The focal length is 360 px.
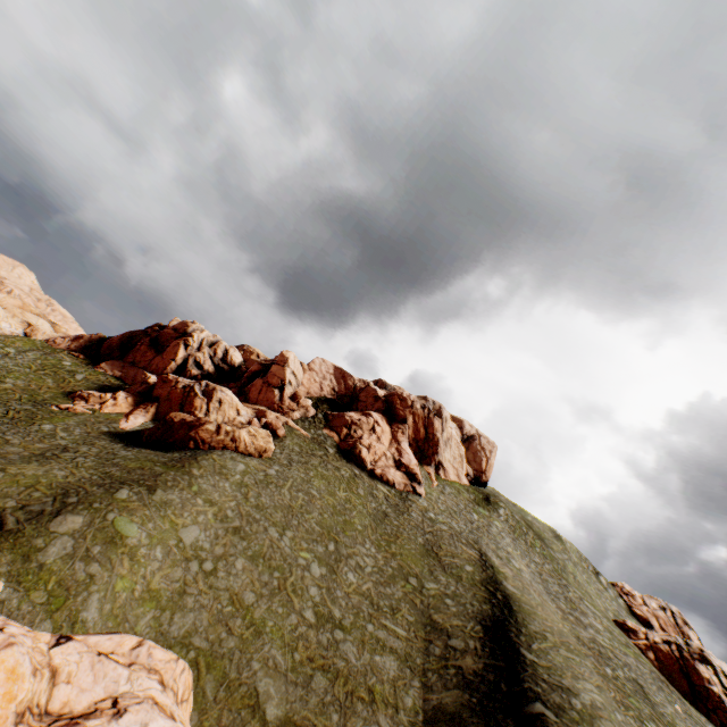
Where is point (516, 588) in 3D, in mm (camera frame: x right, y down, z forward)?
(13266, 19579, 31562)

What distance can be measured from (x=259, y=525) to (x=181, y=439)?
10.8m

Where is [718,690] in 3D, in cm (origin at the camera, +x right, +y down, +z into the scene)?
(3571, 3285, 3656)

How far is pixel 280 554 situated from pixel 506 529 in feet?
121

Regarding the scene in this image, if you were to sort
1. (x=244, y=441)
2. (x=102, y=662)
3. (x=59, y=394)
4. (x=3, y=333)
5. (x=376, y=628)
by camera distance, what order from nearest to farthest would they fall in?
(x=102, y=662), (x=376, y=628), (x=244, y=441), (x=59, y=394), (x=3, y=333)

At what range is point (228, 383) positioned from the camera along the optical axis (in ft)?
176

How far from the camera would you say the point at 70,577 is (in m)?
16.4

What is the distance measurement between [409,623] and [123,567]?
1781 centimetres

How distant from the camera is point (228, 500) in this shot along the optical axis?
2697 cm

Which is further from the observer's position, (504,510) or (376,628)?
(504,510)

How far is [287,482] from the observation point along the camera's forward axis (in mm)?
33250

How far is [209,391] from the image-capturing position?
41.7 m

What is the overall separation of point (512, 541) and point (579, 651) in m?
25.6

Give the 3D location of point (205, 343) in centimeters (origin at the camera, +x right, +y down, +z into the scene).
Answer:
(-2343, -294, 5375)

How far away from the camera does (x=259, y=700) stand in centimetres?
1623

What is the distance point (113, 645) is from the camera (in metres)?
14.4

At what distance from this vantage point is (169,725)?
400 inches

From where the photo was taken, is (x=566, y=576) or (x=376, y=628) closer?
(x=376, y=628)

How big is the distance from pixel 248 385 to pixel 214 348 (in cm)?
855

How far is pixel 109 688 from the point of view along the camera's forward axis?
10570mm

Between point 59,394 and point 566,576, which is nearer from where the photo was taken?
point 59,394

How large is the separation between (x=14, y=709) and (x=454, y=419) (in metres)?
61.9

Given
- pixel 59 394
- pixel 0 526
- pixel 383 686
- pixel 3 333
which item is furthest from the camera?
pixel 3 333
